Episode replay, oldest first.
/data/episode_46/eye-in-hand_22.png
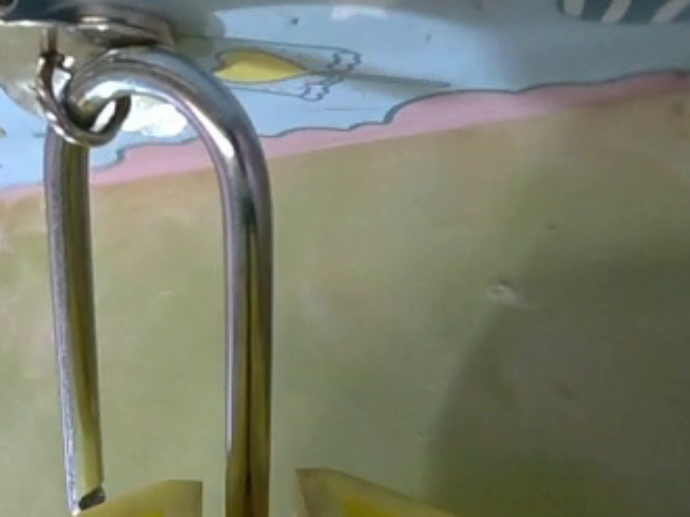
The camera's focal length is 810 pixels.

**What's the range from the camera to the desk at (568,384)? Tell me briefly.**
About 90 mm from the camera.

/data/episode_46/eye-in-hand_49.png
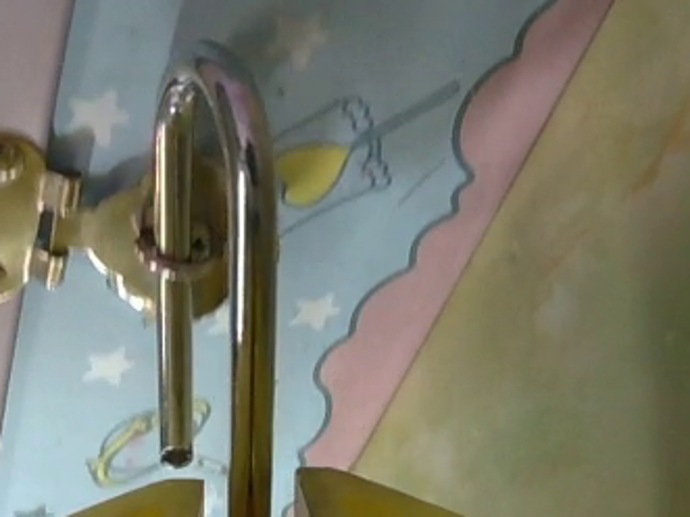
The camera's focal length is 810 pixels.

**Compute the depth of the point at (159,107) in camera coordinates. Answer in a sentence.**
The depth is 85 mm.

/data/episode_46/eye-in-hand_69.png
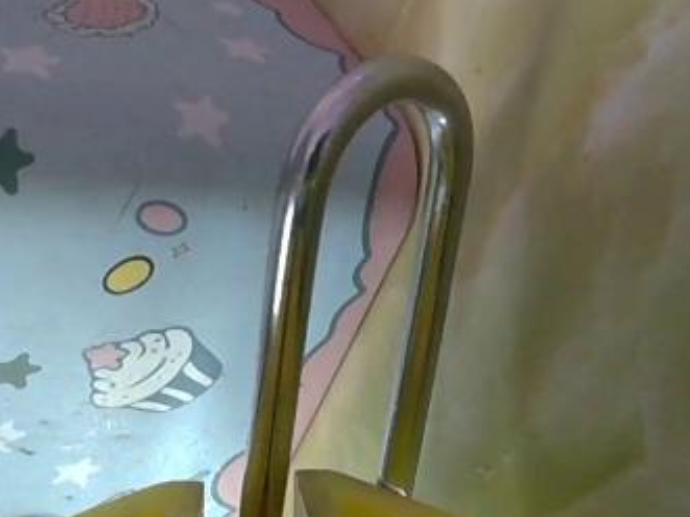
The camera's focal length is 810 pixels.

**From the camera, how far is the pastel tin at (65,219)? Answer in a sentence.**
That's 81 mm.

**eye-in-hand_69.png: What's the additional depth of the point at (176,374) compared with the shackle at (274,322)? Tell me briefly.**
32 mm farther.

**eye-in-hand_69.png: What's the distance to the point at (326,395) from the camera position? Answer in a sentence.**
It's roughly 121 mm from the lens.

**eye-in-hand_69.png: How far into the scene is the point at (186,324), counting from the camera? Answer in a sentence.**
The camera is 98 mm from the point at (186,324).

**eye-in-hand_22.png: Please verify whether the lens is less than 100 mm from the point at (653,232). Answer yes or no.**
yes

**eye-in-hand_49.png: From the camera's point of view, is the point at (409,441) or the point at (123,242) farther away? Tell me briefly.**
the point at (409,441)

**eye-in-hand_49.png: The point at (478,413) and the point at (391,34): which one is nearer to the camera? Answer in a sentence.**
The point at (391,34) is nearer the lens.

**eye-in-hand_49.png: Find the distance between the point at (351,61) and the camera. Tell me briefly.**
91 mm, roughly.

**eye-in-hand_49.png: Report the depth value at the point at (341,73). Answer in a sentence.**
That's 92 mm.

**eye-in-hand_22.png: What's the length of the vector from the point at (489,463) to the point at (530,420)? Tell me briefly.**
Just about 7 mm.

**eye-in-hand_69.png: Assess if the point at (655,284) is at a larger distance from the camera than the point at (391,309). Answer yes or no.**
no

